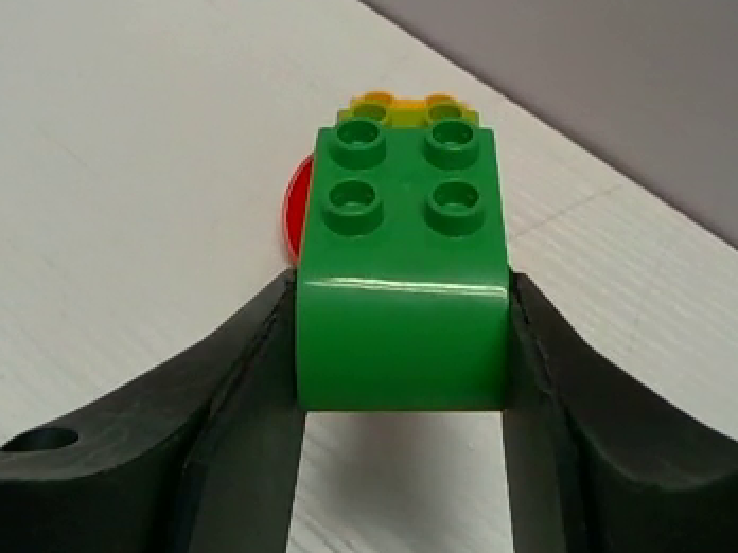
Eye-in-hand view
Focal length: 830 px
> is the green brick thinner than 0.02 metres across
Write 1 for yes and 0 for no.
0
